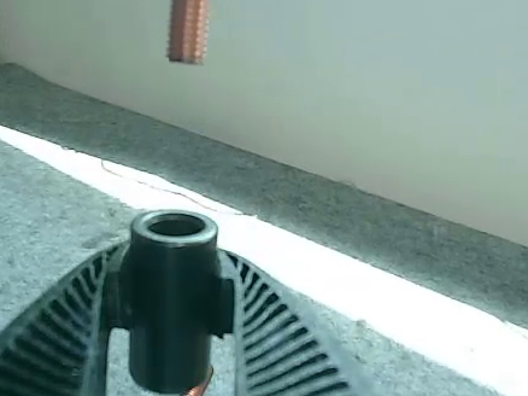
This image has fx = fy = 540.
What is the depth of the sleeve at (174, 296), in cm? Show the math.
True span ≈ 4.0 cm
Opposite edges: (171, 394), (178, 211)
Span in pixels = √((178 − 171)² + (394 − 211)²) = 183 px
Depth = focal length × true span ÷ span in pixels = 540 × 4.0 ÷ 183 = 11.8 cm
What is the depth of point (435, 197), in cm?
46.6
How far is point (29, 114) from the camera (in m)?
0.610
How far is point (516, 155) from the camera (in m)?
0.421
